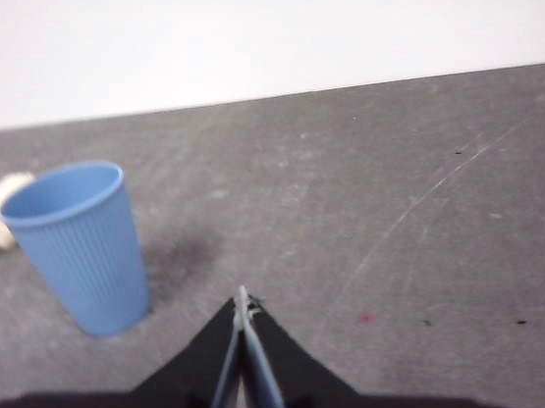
Query: Before I go further, how long is the cup? (Unit: centimetres) No need to be exact.
Result: 13 cm.
Query: What is the distance between the camera and the cup? (Unit: centimetres) No need to be exact.
Result: 27 cm.
Query: Grasp planning: width of the cup? (Unit: centimetres) No need to be exact.
Result: 7 cm.
